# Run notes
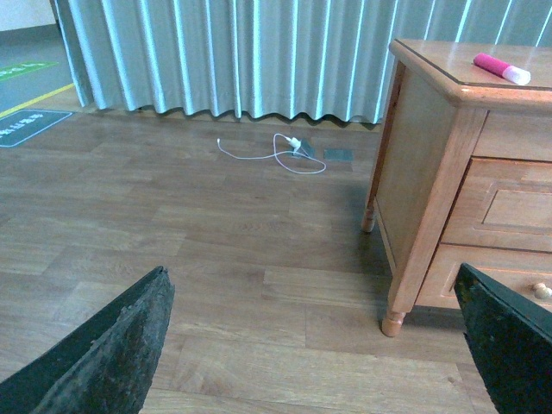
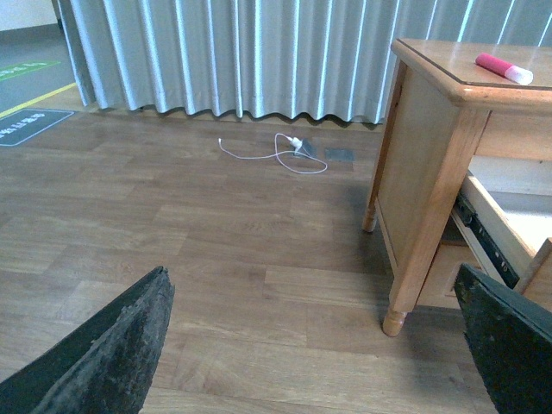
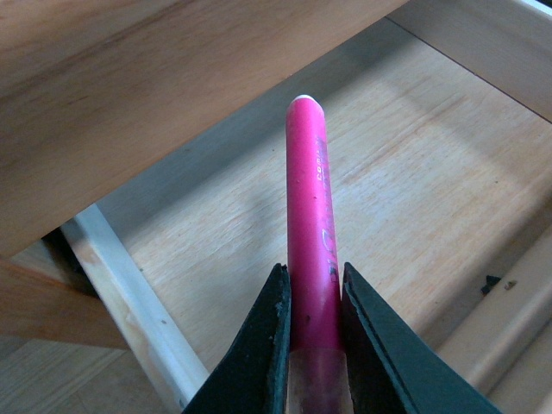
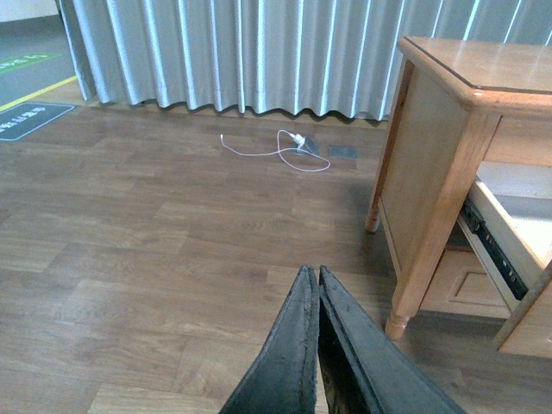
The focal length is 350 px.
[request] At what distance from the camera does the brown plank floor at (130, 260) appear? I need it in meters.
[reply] 0.858 m.
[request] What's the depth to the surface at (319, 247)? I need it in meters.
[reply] 0.931 m.
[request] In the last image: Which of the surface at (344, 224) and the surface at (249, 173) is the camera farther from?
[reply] The surface at (249, 173).
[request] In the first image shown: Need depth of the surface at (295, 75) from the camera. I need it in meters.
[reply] 1.539 m.
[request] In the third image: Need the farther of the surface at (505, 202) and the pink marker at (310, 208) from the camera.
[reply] The surface at (505, 202).
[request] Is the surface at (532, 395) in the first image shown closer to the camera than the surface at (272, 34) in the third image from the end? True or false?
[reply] True.
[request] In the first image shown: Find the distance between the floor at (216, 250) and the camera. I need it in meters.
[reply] 0.913 m.
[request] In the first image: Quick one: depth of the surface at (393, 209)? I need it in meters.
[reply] 0.711 m.
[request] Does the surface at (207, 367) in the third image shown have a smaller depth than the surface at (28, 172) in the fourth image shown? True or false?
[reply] True.
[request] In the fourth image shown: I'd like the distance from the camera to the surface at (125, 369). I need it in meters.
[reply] 0.621 m.
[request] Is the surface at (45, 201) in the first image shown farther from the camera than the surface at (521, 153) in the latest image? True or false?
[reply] True.
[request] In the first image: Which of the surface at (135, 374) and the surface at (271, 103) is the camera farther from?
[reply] The surface at (271, 103).
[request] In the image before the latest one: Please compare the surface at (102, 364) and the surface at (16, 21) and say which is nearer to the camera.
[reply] The surface at (16, 21).
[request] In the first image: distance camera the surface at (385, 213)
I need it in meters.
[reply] 0.795 m.
